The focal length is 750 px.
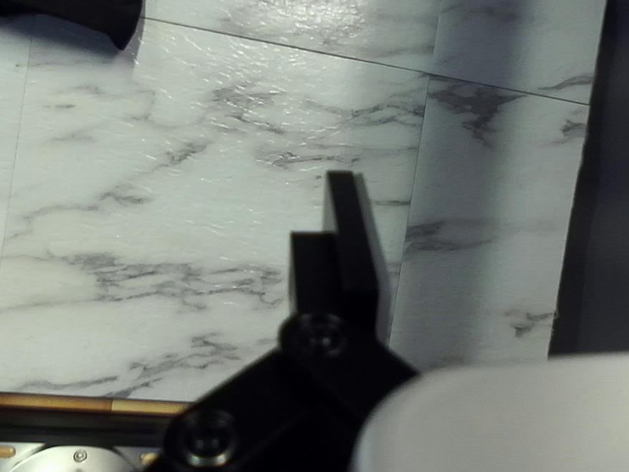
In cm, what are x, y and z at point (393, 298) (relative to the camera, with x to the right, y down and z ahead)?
(6.3, 5.0, 61.9)

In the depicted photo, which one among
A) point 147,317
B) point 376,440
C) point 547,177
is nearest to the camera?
point 376,440

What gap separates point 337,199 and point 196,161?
42.6 cm

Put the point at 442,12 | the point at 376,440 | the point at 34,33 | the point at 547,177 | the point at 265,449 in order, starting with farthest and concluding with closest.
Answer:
1. the point at 547,177
2. the point at 442,12
3. the point at 34,33
4. the point at 265,449
5. the point at 376,440

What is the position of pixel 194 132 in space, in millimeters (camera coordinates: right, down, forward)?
(-89, -77, 543)

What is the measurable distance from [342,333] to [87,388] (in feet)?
1.561

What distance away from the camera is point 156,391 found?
22.04 inches

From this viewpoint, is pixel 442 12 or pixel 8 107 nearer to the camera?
pixel 8 107

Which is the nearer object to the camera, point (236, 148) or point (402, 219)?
point (236, 148)

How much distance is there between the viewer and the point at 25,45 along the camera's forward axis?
49.3 cm

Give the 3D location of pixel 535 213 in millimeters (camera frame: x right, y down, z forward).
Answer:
(187, -20, 656)

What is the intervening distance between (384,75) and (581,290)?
0.272 meters

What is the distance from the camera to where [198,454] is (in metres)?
0.094

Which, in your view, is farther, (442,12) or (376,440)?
(442,12)

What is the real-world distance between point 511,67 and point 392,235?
0.564 feet

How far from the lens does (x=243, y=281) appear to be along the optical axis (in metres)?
0.572

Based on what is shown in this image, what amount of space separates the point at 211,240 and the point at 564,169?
0.314 metres

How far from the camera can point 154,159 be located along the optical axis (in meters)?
0.535

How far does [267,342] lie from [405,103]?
21.8 cm

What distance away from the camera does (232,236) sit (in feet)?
1.850

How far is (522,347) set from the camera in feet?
2.194

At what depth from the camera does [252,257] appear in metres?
0.572

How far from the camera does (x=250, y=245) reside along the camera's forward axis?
0.570 metres
